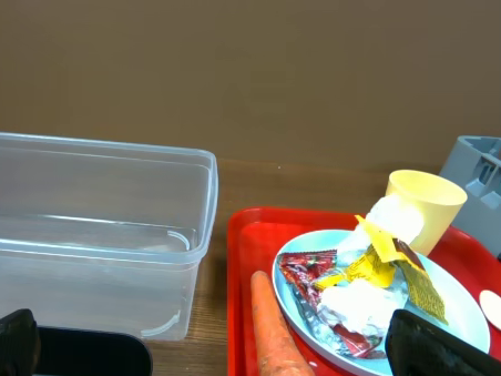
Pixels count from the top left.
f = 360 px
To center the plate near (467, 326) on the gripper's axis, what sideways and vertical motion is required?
right 0.216 m / down 0.158 m
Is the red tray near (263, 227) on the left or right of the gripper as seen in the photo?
right
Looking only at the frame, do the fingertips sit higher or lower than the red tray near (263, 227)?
lower
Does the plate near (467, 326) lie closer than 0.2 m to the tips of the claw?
no
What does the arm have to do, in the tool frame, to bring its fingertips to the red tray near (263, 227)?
right 0.058 m / down 0.151 m / forward 0.310 m
